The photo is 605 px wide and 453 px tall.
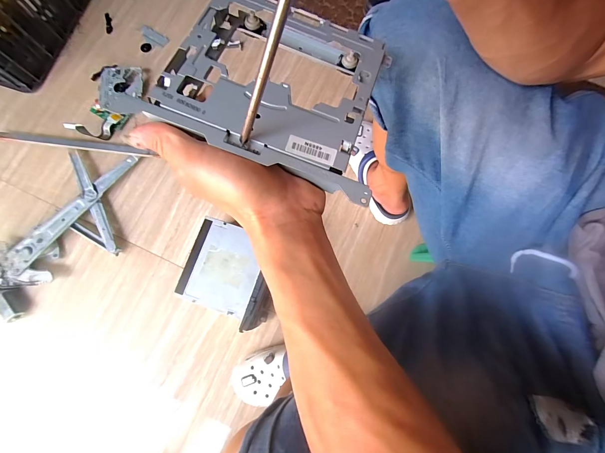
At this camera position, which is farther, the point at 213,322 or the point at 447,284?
the point at 213,322

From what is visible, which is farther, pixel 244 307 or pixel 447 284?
pixel 244 307

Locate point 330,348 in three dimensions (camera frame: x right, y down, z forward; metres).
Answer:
(0.017, 0.074, 0.169)

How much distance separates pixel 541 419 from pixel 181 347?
2.214ft

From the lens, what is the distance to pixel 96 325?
27.77 inches

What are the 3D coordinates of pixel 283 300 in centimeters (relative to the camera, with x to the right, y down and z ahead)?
(-1.2, 4.7, 17.7)

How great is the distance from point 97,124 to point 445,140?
890 millimetres

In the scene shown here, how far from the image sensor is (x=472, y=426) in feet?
0.822

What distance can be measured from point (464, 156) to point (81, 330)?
902mm

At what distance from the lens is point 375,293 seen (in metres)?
0.680

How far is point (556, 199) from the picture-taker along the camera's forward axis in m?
0.290

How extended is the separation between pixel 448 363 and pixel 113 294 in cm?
75.5

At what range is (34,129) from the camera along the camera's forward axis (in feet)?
2.557

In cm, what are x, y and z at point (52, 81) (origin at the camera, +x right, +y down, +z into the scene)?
(-70.2, -40.7, 78.5)

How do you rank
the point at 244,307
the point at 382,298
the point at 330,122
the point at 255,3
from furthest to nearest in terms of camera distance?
the point at 382,298 → the point at 244,307 → the point at 255,3 → the point at 330,122

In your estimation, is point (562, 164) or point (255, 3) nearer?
point (255, 3)

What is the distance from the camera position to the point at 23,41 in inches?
28.69

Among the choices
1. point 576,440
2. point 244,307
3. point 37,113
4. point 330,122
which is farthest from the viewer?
point 37,113

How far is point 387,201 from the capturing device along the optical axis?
0.650 m

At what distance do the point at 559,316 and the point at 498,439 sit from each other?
0.130m

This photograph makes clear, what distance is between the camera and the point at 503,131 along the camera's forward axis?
0.275 metres

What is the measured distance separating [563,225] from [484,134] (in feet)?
0.408

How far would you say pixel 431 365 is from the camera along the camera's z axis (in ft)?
0.962
